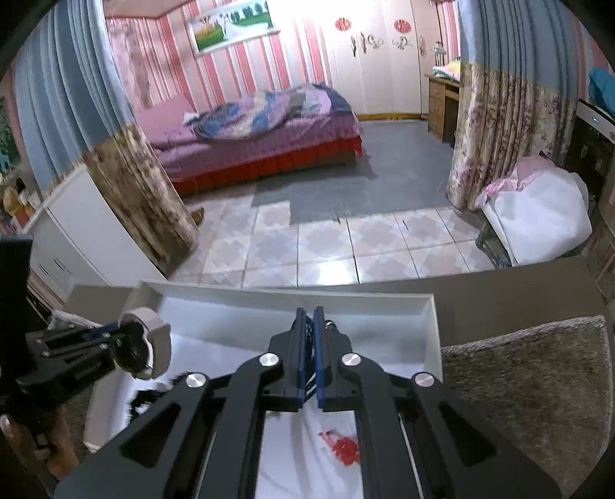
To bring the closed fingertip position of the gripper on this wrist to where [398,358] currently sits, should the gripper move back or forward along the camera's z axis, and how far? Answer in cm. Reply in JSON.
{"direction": "forward", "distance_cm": 4.8}

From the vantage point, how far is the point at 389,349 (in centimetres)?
18.4

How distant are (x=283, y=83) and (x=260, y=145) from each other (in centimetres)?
202.5

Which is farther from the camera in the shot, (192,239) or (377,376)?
(192,239)

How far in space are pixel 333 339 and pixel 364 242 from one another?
1250 millimetres

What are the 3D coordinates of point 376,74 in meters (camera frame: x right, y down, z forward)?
(0.879, -2.311, 2.341)

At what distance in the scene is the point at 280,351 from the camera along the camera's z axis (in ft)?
0.284

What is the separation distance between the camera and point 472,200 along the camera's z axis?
1218mm

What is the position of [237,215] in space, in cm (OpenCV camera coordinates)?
(-53.0, -27.9, 169.9)

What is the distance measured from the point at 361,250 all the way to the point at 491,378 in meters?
1.142

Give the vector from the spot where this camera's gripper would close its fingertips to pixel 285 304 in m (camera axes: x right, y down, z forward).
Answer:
(-0.022, 0.011, 0.086)

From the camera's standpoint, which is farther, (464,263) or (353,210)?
(353,210)

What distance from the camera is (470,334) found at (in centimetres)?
17.7

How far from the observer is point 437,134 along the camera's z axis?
2.185 meters

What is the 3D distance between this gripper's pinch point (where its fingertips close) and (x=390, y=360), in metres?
0.100

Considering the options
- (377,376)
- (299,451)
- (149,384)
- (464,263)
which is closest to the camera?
(377,376)

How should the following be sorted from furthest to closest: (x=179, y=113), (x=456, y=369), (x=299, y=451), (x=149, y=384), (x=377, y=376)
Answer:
(x=179, y=113)
(x=149, y=384)
(x=456, y=369)
(x=299, y=451)
(x=377, y=376)

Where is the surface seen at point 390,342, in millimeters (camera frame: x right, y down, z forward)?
(71, 79, 188)

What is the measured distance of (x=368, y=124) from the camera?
269.0 centimetres

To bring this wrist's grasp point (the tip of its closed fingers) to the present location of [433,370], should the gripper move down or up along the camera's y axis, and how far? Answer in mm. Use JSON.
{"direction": "down", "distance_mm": 53}

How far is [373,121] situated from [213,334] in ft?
10.717

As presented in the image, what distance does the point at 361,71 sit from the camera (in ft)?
7.675

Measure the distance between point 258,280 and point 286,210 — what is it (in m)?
0.594

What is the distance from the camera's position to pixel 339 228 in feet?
4.648

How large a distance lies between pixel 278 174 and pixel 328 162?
466mm

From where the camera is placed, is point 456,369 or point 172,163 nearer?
point 456,369

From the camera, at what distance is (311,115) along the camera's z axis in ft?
5.260
